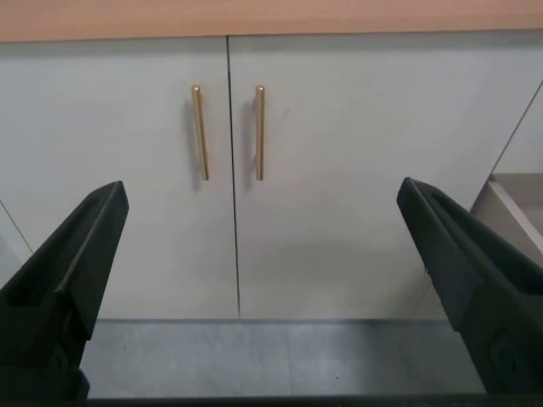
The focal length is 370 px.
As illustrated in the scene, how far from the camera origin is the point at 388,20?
44.5 centimetres

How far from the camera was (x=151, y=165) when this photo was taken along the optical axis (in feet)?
1.86

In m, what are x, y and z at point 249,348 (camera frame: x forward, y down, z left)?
(0.976, 0.388, 0.060)

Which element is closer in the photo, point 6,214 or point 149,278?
point 6,214

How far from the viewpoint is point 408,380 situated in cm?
94.7

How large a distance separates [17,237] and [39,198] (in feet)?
0.43

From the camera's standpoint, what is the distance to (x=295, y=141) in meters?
0.56

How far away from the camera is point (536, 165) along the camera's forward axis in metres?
0.63

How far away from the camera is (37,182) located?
0.57 m

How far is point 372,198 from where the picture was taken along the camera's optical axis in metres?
0.65

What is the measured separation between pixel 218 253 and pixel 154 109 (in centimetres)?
33.2

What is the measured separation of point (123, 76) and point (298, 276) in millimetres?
528

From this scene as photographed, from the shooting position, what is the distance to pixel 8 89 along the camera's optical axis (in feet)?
1.51

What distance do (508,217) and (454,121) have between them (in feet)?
0.64

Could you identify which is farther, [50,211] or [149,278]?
[149,278]

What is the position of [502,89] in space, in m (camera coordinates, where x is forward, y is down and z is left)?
(0.523, -0.153, -0.309)

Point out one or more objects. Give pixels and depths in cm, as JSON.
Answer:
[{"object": "cabinet doors", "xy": [329, 170], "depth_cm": 60.1}]

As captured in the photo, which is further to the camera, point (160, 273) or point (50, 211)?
point (160, 273)
